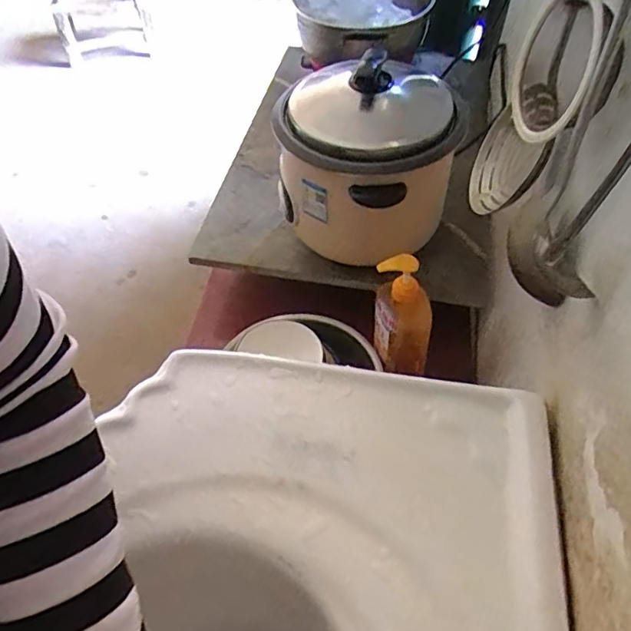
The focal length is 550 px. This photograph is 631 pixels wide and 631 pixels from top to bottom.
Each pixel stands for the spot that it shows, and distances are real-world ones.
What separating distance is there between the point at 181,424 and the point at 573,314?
1.251 ft

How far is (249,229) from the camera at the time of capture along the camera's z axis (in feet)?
3.373

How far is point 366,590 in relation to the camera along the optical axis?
43.2cm

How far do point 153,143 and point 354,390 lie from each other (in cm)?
240.9

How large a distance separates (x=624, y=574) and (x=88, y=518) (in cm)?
35.9

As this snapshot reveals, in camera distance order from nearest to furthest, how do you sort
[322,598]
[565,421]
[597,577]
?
[597,577] < [322,598] < [565,421]

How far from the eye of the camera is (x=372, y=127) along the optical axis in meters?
0.904

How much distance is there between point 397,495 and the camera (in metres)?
0.474

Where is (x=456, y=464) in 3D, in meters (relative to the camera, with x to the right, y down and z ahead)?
(0.124, 0.131, 0.484)

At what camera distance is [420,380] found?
1.740 feet

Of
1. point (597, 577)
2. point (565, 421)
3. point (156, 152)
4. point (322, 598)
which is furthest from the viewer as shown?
point (156, 152)

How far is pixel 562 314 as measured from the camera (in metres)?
0.536

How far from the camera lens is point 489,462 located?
0.479 metres

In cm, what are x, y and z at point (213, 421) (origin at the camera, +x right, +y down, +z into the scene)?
(-9.7, 10.1, 52.2)

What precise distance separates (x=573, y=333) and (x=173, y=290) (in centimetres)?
137.8

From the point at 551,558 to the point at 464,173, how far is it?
0.679 meters

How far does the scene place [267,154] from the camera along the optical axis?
3.624 feet

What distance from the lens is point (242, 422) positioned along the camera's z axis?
0.517 metres

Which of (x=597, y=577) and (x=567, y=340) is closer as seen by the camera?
(x=597, y=577)

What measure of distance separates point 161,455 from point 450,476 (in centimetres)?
26.1

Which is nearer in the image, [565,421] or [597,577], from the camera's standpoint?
[597,577]

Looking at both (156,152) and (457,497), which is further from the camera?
(156,152)

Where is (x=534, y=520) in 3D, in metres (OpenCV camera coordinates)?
(0.179, 0.168, 0.449)
